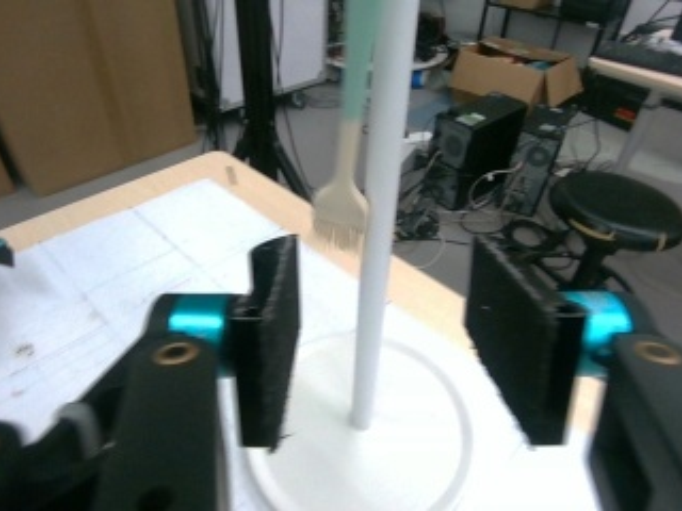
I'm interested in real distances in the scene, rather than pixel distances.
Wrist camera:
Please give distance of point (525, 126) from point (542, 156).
Straight line: 0.13 metres.
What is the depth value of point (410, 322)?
Somewhere near 0.53 metres.
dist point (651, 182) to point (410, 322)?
That's roughly 2.10 metres.
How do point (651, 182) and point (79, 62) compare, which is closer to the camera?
Should be point (79, 62).
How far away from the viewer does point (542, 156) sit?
Estimated at 1.70 metres.
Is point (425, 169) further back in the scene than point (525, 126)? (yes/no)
yes
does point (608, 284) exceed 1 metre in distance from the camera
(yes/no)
yes
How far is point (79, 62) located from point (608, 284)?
About 2.06 metres, straight-line.
